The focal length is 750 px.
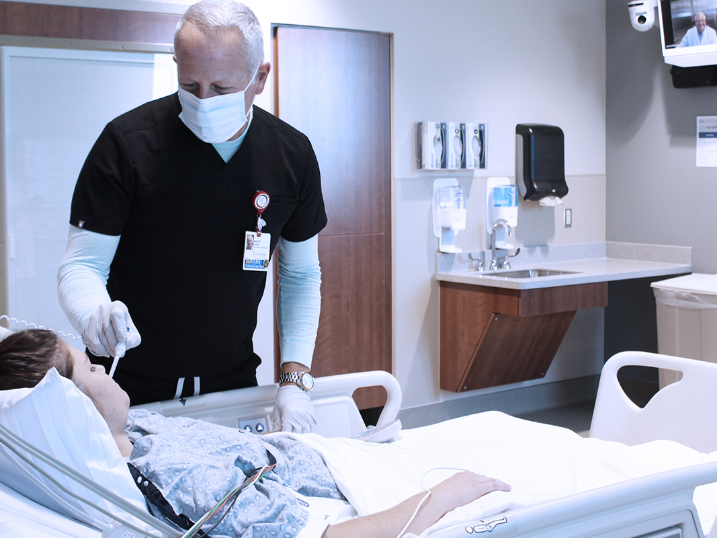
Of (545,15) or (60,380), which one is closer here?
(60,380)

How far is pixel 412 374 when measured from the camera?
4047 millimetres

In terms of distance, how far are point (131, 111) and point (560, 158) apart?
3262mm

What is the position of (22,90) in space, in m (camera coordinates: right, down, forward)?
(-1.35, -0.72, 2.98)

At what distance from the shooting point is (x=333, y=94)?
3680 mm

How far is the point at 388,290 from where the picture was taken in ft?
13.0

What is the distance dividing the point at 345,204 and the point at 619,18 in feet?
7.39

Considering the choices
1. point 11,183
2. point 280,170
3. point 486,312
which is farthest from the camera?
point 486,312

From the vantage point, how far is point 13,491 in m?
1.19

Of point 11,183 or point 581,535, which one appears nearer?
point 581,535

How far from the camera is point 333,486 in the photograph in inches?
59.7

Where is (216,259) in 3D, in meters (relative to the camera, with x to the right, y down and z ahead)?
(-0.33, -0.02, 1.72)

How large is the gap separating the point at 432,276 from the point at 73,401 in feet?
10.0

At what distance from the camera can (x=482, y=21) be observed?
4.18 meters

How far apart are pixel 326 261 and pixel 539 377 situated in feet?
5.29

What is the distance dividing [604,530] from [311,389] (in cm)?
78

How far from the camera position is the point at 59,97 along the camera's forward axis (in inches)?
120

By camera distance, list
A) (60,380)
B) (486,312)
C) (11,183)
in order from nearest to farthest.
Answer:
(60,380), (11,183), (486,312)

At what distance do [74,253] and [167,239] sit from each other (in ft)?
0.66

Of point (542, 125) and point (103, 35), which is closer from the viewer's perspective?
point (103, 35)

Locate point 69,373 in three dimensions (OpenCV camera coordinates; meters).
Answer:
(-0.55, 0.20, 1.42)

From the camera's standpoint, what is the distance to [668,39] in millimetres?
4082

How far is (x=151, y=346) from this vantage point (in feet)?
5.68
